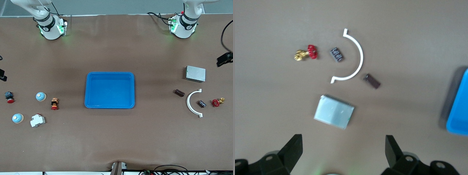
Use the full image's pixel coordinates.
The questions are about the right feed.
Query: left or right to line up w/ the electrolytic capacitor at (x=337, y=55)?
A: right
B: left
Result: B: left
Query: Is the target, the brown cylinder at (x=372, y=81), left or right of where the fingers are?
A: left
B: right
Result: B: right
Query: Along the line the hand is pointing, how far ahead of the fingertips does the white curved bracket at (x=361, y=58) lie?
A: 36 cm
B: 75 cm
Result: A: 36 cm
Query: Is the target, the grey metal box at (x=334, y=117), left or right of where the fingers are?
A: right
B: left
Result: B: left
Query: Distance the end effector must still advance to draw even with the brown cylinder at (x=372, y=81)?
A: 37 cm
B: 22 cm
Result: A: 37 cm
